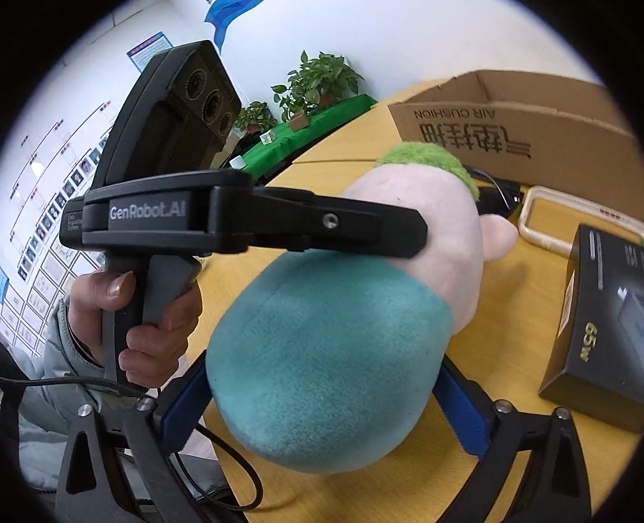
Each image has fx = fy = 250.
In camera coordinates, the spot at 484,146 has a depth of 7.5 in.
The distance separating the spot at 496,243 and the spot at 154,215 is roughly 6.4 in.
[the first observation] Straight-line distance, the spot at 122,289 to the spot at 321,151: 22.1 in.
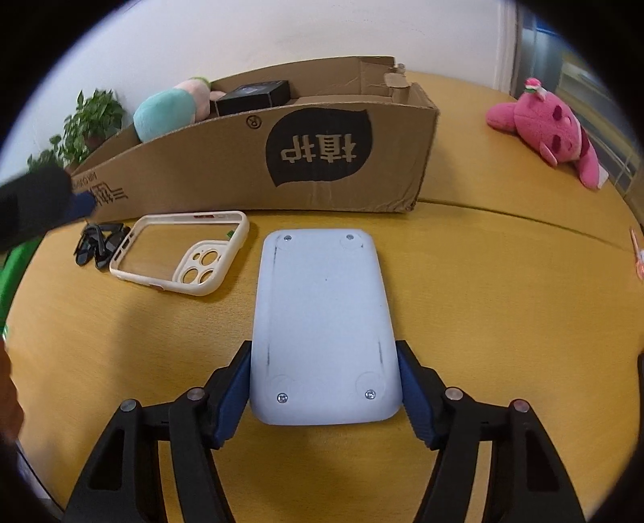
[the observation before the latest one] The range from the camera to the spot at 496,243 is 4.7 in.
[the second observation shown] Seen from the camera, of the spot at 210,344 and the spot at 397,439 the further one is the spot at 210,344.
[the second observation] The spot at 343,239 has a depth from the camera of 5.4 in.
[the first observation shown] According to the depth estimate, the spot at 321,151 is 21.5 in from the camera.
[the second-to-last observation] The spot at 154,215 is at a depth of 2.3 in.
